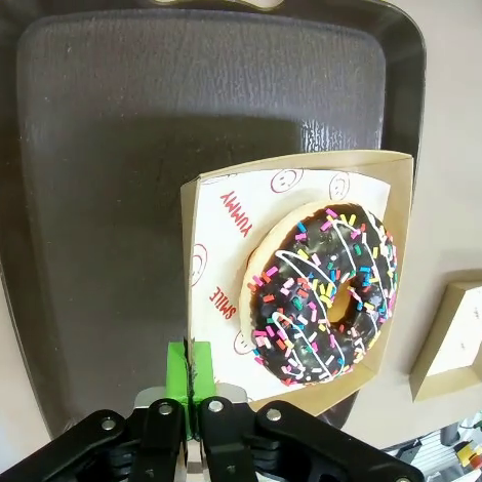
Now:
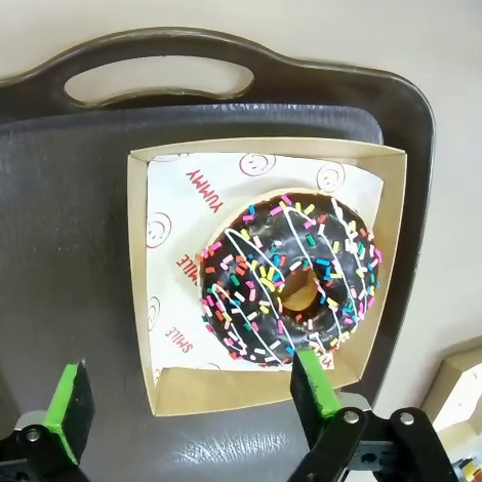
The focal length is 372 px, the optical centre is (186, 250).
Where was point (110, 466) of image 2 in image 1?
[131, 365]
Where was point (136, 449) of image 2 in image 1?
[160, 343]
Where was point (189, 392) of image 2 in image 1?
hidden
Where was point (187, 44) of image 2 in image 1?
out of view
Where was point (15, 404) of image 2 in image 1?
[48, 285]
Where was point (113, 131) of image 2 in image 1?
[177, 25]
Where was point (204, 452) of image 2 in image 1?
hidden
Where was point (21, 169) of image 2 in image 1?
[96, 48]
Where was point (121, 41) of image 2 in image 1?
out of view
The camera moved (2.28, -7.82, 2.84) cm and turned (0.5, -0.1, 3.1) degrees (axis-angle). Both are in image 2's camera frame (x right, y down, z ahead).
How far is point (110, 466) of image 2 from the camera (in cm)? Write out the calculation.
In image 1: (131, 365)
Lens distortion: too large to triangulate
Depth by eye ≈ 26.9 cm
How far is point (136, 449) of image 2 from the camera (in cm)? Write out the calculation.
In image 1: (160, 343)
Lens distortion: too large to triangulate
Depth by eye ≈ 26.2 cm
